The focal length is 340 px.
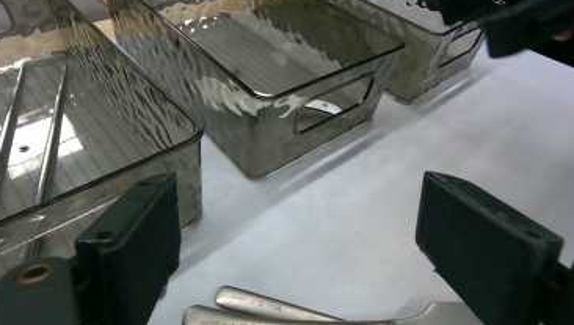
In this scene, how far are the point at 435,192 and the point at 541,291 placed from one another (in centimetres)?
3.1

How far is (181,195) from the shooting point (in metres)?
0.193

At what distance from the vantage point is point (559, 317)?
0.206 ft

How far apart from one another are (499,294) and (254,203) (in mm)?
182

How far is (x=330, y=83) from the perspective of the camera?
23.6 cm

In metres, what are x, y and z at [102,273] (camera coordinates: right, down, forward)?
(-0.034, 0.021, 0.060)

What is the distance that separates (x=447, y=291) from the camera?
216mm

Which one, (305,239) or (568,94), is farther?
(568,94)

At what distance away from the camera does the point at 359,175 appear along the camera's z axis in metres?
0.276

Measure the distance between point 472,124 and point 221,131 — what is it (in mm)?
254

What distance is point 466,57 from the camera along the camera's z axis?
400 millimetres

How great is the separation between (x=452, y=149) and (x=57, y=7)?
1.231ft

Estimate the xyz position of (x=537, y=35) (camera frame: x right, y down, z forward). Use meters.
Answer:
(0.121, -0.062, 0.170)

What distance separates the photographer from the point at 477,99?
38.8 centimetres

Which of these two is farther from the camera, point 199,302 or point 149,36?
point 149,36

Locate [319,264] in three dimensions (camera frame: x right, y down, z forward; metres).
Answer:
(0.020, 0.065, 0.216)

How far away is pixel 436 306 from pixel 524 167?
7.66 inches

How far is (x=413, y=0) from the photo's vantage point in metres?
0.451

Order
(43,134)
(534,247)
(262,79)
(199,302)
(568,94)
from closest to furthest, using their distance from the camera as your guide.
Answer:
(534,247), (199,302), (43,134), (262,79), (568,94)

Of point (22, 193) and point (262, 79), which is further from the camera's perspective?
point (262, 79)

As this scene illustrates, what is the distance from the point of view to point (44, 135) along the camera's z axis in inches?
9.95

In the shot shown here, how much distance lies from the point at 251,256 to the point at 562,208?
0.844ft

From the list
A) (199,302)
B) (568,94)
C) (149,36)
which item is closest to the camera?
(199,302)
